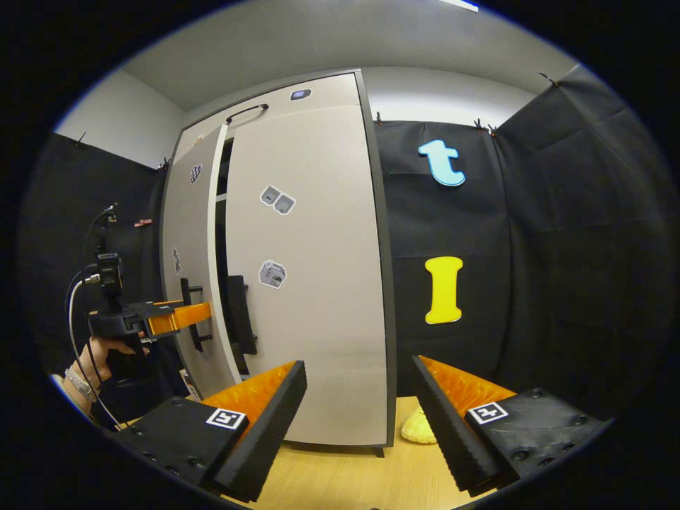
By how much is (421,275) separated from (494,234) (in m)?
0.421

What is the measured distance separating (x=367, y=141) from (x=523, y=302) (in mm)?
1014

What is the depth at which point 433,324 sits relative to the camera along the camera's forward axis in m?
0.862

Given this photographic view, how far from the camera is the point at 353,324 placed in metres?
0.322

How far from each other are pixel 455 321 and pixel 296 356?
784 millimetres

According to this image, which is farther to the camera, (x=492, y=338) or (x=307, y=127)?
(x=492, y=338)

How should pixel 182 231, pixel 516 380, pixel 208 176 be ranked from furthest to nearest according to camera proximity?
pixel 516 380 → pixel 182 231 → pixel 208 176

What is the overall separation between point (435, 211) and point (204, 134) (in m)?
0.908

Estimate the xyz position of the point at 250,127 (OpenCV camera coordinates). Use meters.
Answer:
(-0.185, -0.292, 0.362)

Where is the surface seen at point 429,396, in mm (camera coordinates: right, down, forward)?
(45, 83, 89)

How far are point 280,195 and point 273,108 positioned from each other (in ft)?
0.979

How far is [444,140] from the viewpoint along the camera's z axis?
2.914 feet

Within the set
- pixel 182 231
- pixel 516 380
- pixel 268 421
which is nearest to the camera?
pixel 268 421

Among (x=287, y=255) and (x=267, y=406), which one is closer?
(x=267, y=406)

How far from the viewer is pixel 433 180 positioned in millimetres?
884

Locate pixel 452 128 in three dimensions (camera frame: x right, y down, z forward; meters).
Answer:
(0.567, -0.754, 0.890)

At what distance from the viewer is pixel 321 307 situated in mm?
330

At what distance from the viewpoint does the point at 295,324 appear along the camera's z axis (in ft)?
1.099

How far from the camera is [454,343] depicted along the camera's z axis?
2.783ft

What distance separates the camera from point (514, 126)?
721mm

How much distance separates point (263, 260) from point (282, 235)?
5.5 cm

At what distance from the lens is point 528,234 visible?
29.76 inches

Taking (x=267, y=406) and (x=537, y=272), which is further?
(x=537, y=272)
